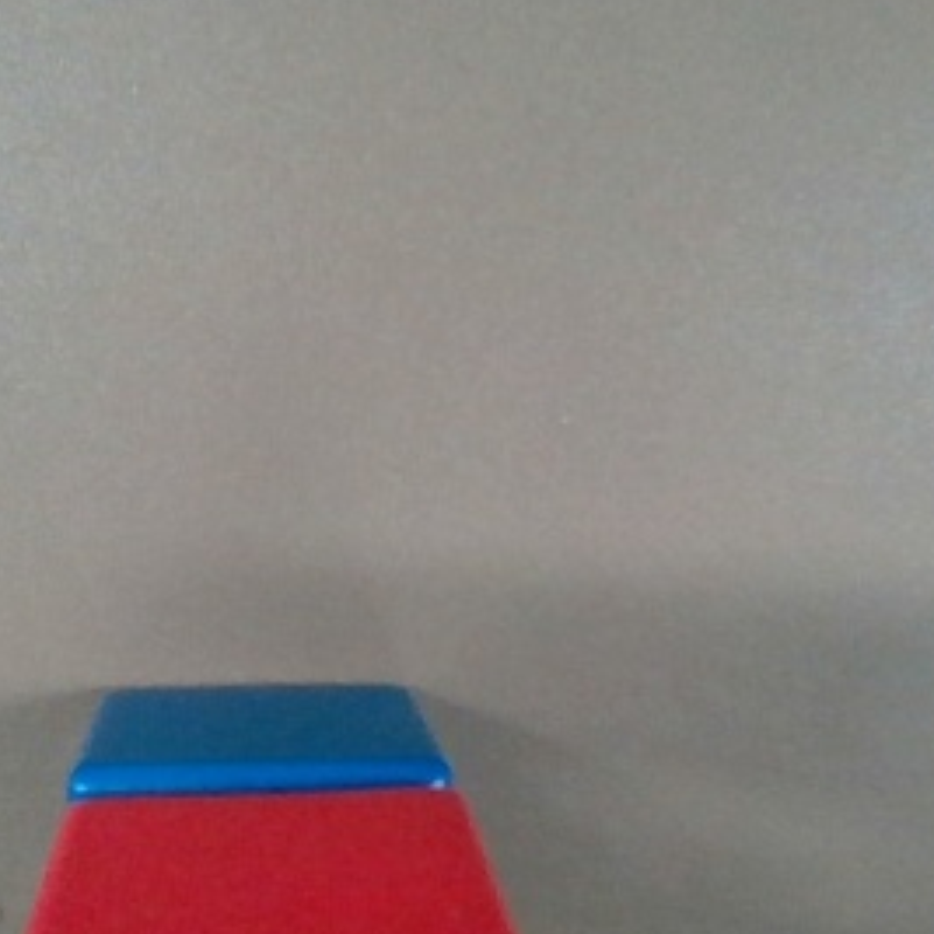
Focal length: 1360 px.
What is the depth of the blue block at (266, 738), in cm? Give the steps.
Real size ≈ 4.9 cm
Edges: (84, 744), (430, 733)
Size in the image = √((430 - 84)² + (744 - 733)²) = 346 px
Depth = focal length · real size / size in the image = 1360 · 4.9 / 346 = 19.3 cm
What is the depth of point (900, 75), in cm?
21.5
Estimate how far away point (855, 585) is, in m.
0.23
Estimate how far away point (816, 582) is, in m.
0.23
